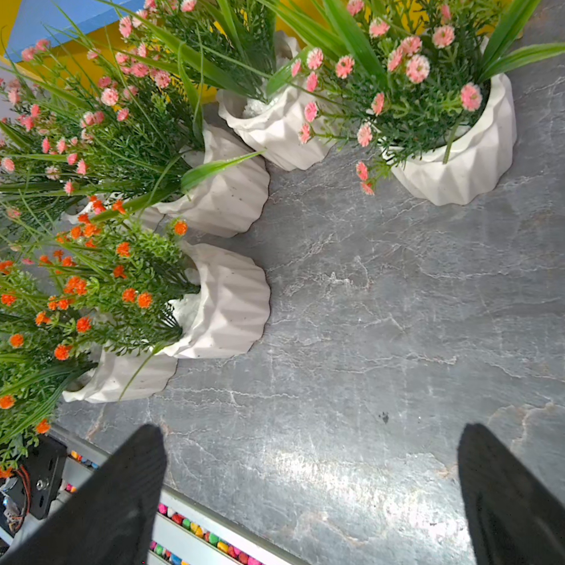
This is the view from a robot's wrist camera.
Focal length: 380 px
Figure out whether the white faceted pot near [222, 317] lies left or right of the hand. Left.
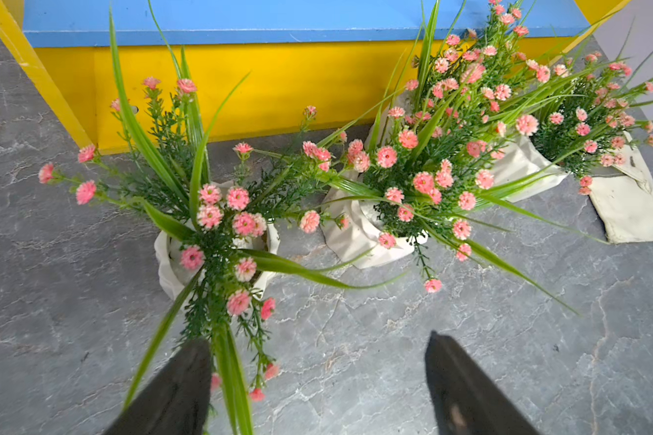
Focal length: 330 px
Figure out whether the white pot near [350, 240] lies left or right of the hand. Right.
